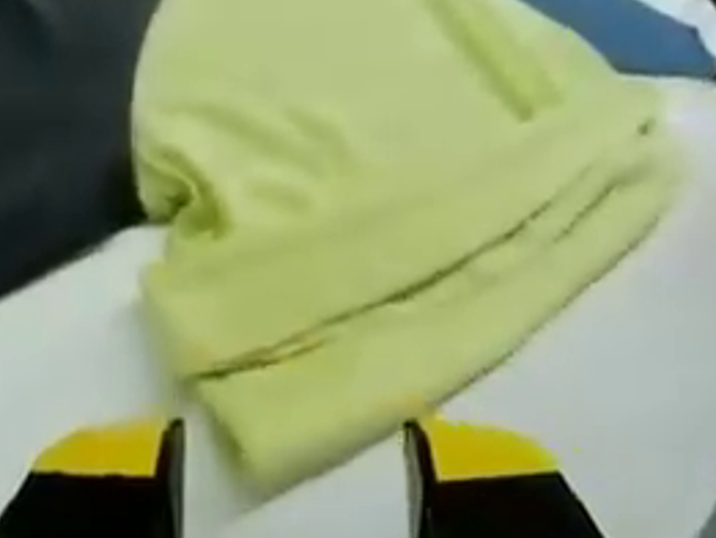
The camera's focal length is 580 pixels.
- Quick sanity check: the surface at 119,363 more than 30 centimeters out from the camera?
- No.
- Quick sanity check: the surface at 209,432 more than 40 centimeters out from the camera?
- No.
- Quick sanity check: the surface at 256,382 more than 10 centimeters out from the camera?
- Yes.
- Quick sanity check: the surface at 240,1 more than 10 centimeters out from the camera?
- Yes.
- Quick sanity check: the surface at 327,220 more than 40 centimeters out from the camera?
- No.
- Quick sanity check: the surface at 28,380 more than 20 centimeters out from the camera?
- No.
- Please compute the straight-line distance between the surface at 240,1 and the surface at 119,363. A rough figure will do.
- The distance is about 18 centimeters.
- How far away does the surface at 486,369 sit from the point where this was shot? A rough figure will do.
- It's roughly 22 centimeters from the lens.
